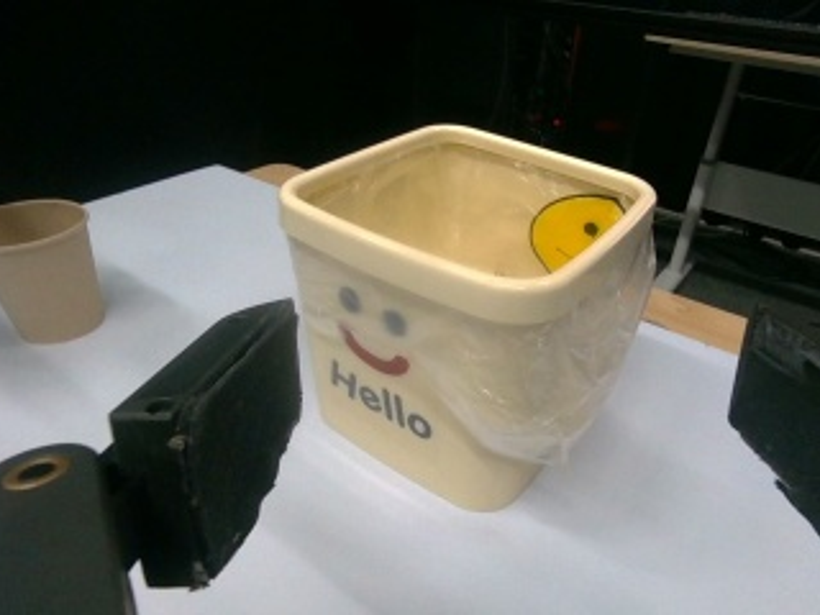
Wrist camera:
From this vantage point, how far off is the tub? A rough figure will do.
Answer: 220 millimeters
Let's figure out how wide the tub is. A rough figure will do.
Answer: 168 millimeters
